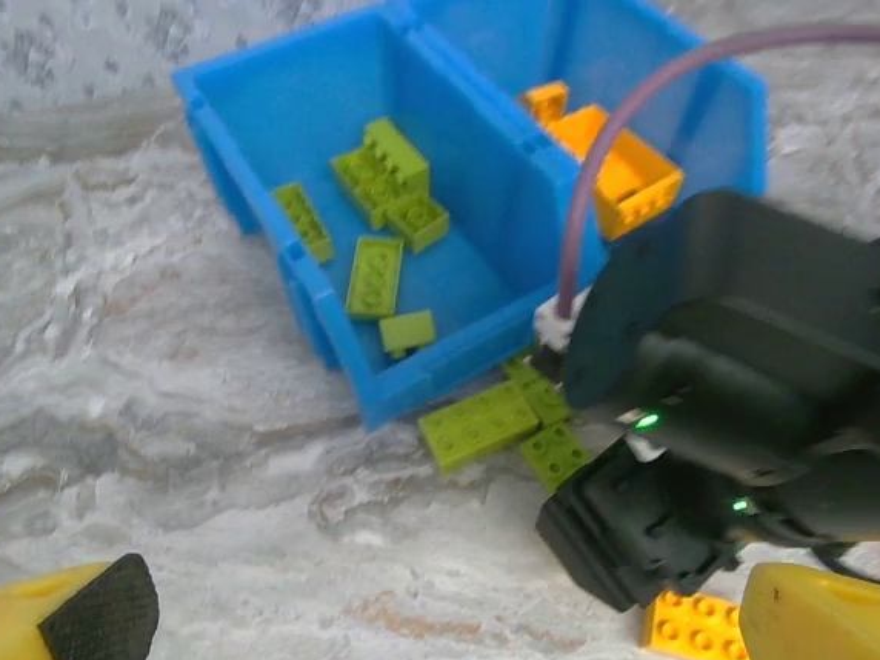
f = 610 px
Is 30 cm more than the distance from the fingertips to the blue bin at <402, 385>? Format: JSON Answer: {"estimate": true}
